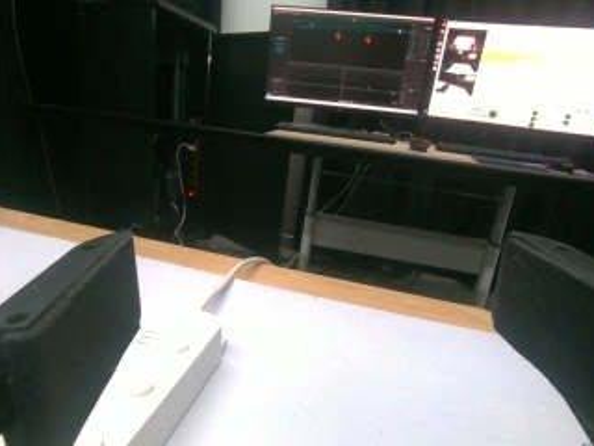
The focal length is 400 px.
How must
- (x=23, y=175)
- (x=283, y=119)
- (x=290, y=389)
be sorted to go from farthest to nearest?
(x=283, y=119) > (x=23, y=175) > (x=290, y=389)

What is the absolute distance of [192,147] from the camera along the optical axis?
2203 millimetres

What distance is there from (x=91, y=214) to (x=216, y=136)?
834 millimetres

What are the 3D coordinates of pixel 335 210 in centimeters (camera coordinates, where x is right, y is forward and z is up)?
(20.0, 218.4, 6.5)

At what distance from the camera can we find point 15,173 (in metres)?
1.373

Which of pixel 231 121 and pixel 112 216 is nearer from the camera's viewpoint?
pixel 112 216

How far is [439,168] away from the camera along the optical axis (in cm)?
111.9

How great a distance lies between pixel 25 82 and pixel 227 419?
1.559m

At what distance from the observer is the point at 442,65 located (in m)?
1.583

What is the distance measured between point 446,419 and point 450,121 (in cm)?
155.7

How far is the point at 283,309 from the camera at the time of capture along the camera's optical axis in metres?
0.388

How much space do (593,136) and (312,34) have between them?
3.559ft

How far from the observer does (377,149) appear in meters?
1.165

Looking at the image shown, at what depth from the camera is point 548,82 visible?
1.484 metres

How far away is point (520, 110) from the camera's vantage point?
1.534 m

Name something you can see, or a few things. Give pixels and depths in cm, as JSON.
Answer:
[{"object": "power strip", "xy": [158, 378], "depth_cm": 22.6}]

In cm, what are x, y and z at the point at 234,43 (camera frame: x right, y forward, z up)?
(-32.0, 204.5, 91.9)

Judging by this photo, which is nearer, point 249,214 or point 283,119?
point 283,119
